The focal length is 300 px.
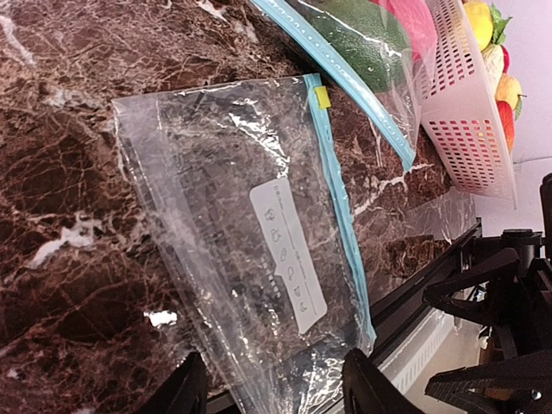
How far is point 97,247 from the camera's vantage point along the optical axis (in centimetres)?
9.7

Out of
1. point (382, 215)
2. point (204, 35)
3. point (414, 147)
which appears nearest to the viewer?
point (204, 35)

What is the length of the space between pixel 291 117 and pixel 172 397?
0.16 m

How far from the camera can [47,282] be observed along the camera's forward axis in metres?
0.08

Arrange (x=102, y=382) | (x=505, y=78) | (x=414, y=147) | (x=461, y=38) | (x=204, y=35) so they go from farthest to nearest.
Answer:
(x=505, y=78), (x=461, y=38), (x=414, y=147), (x=204, y=35), (x=102, y=382)

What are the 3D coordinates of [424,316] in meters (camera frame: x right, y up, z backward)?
(0.177, -0.122, -0.288)

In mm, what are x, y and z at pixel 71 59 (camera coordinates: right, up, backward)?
(-81, 61, -92)

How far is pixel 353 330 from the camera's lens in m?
0.19

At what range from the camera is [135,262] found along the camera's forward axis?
10.6cm

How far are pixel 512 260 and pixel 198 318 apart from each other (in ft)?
0.69

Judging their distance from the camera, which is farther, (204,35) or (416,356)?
(416,356)

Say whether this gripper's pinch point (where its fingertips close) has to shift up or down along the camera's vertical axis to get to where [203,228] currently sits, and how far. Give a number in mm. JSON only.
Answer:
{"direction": "up", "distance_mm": 45}

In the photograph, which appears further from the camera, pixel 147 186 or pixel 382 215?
pixel 382 215

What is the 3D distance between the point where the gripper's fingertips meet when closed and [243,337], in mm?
45

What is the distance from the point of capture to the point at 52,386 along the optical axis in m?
0.07

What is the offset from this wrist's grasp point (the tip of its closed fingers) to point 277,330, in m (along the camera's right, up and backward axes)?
(0.002, -0.011, -0.057)

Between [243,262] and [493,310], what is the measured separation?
0.20 metres

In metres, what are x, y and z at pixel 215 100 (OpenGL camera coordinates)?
(-0.026, 0.053, -0.138)

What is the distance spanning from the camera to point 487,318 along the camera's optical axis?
17.7 centimetres

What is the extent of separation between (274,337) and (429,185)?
11.28 inches

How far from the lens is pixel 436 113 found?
29.2cm

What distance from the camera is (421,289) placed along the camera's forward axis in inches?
11.28

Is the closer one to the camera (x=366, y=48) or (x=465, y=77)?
(x=366, y=48)

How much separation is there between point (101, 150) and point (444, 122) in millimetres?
343

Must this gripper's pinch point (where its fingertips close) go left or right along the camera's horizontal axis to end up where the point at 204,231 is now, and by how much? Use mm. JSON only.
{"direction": "left", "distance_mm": 31}

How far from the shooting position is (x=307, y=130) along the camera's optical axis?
7.11 inches

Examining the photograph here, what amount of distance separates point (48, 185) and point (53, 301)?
4.2 cm
